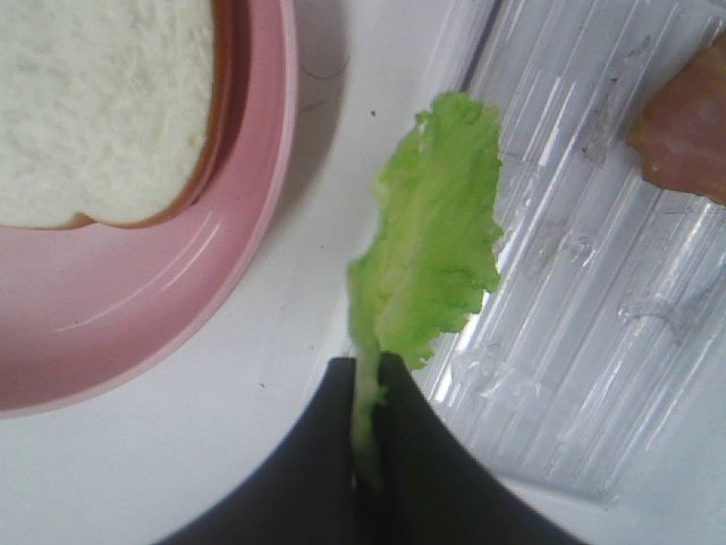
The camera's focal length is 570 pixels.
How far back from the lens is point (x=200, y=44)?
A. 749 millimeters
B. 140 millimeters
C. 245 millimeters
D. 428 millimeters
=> B
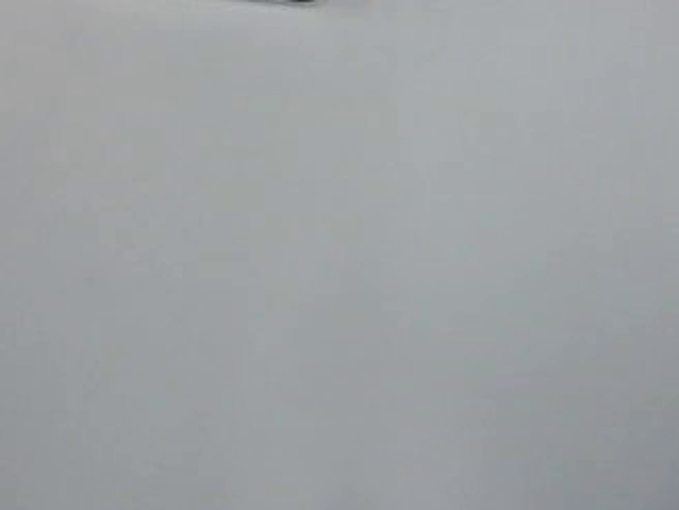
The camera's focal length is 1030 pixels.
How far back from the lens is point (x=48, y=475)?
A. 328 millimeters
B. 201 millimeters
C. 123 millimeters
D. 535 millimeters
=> A
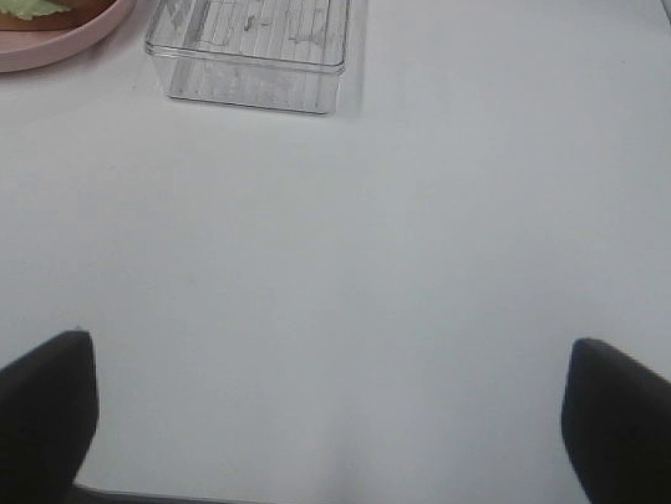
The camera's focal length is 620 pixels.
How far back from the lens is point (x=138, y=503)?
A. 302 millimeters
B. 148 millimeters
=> A
